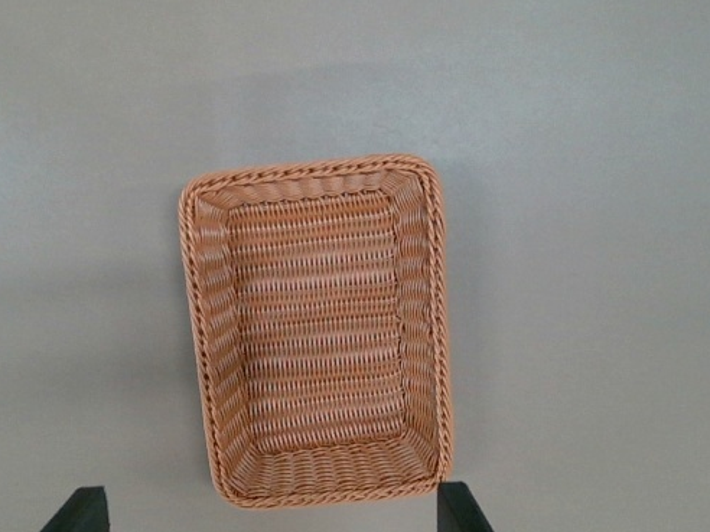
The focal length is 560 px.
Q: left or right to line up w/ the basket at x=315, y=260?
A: The lateral correction needed for the basket at x=315, y=260 is to the right.
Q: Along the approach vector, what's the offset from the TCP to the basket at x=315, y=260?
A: Along where the gripper points, the separation between its tips and the basket at x=315, y=260 is 0.43 meters.
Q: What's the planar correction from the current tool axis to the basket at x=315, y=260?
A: Aligning the claw with the basket at x=315, y=260 in the end effector's frame takes 0.02 meters to the right and 0.04 meters up.
